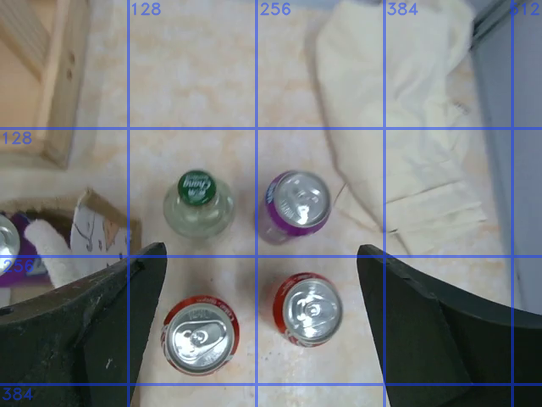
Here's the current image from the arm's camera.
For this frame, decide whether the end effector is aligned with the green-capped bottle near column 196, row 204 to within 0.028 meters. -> No.
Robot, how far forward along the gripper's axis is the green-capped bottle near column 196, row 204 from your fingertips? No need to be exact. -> ~0.07 meters.
